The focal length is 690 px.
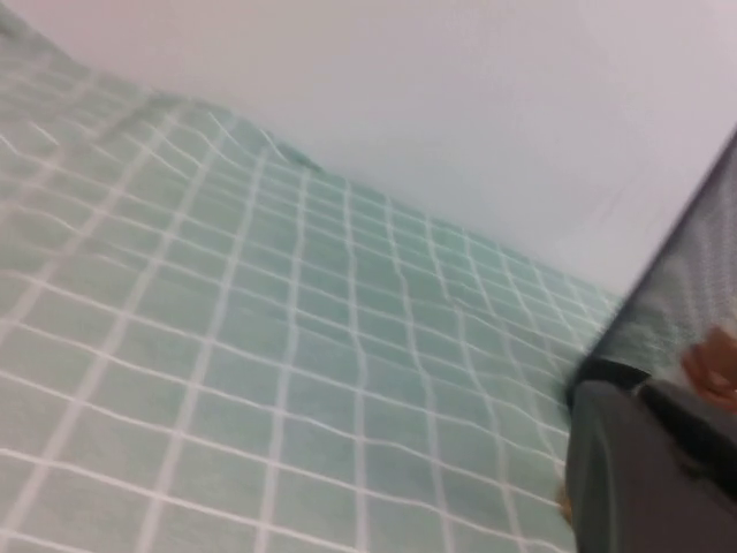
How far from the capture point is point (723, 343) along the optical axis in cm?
35.9

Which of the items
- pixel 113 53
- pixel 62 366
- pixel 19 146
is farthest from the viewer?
pixel 113 53

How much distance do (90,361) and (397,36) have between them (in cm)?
48.3

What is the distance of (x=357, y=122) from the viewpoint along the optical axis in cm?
73.8

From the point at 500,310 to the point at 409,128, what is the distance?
0.760ft

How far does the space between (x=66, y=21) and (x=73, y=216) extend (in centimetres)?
33.7

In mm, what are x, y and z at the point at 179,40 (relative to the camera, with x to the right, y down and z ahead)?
(-184, -244, 698)

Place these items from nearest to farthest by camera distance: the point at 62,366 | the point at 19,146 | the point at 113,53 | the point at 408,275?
the point at 62,366
the point at 19,146
the point at 408,275
the point at 113,53

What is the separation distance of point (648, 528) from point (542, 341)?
0.56 metres

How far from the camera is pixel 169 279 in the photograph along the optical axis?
0.44 meters

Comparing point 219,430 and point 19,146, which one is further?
point 19,146

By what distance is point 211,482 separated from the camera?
31.2 cm

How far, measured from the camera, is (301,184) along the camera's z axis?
687 millimetres

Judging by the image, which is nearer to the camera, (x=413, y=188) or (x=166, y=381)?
(x=166, y=381)

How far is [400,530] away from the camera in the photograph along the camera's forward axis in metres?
0.34

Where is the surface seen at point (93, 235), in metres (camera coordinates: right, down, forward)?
(-0.172, -0.032, 0.446)

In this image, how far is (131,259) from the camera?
43.8 cm

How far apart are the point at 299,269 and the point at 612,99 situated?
40.7cm

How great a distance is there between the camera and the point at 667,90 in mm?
722

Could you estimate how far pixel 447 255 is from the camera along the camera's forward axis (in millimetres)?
701

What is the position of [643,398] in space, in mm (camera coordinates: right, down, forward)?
(41, 16, 103)

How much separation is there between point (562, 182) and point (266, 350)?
477 millimetres
